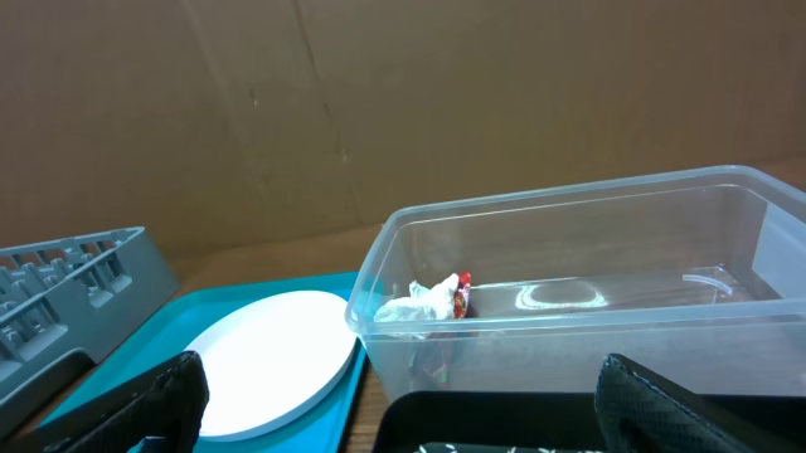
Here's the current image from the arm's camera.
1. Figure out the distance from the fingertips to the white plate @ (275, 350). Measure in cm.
35.3cm
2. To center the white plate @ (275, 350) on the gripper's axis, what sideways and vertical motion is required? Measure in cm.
12.7cm to the left; 21.5cm down
